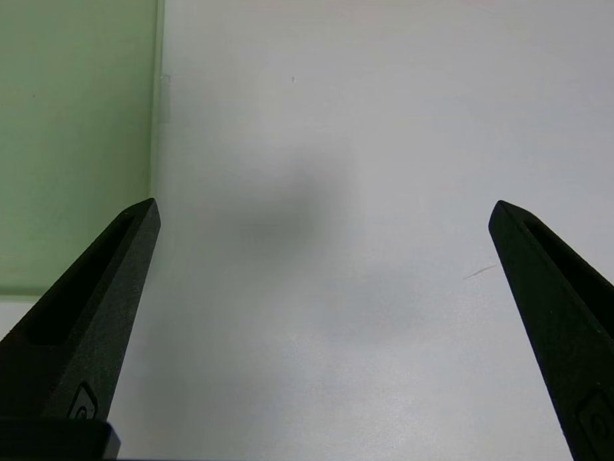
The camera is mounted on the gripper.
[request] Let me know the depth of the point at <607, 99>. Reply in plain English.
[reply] It's 286 millimeters away.
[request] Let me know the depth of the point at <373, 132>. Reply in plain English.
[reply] It's 274 millimeters away.
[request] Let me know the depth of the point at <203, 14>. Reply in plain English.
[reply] It's 274 millimeters away.
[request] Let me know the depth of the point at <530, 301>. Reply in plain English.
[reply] It's 100 millimeters away.
